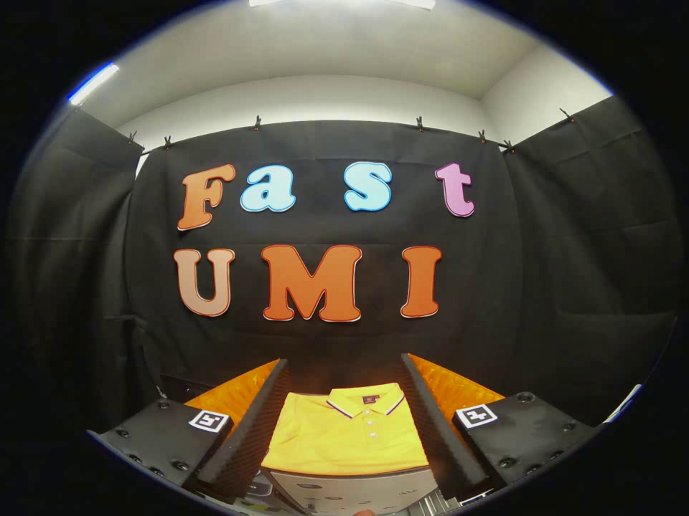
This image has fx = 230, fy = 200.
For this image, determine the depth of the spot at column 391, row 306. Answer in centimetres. 86.9 cm
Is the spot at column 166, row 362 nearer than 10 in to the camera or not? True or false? false
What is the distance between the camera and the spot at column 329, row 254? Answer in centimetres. 87.5 cm
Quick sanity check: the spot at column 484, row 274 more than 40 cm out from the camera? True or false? true
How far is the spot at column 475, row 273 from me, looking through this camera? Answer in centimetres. 89.6 cm
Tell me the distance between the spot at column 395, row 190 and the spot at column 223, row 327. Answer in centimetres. 99.2 cm
